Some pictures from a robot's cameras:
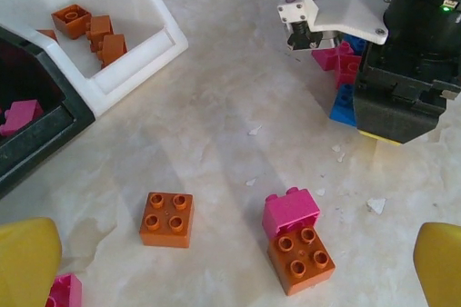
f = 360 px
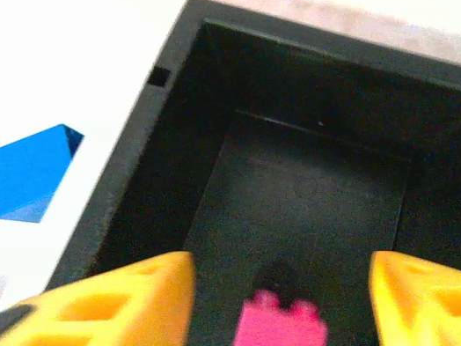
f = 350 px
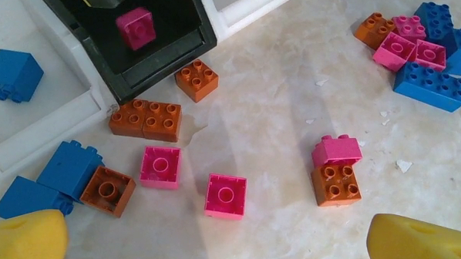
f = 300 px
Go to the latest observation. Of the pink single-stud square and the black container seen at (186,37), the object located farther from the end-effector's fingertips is the black container.
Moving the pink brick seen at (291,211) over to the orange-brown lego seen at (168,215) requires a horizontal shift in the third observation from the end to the left.
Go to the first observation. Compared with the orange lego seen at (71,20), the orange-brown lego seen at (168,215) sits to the right in the photo.
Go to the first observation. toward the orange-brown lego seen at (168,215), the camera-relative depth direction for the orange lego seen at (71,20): closer
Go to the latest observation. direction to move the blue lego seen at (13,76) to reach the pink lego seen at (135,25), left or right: right
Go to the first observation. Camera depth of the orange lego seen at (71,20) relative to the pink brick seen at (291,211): farther.
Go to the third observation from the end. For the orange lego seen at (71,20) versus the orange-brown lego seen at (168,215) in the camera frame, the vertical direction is up.
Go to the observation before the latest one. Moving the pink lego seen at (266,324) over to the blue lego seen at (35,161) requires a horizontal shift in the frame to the left.
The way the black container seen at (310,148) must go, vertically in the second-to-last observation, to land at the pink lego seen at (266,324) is down.
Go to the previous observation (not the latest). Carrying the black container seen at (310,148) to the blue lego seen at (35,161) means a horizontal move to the left in the frame.
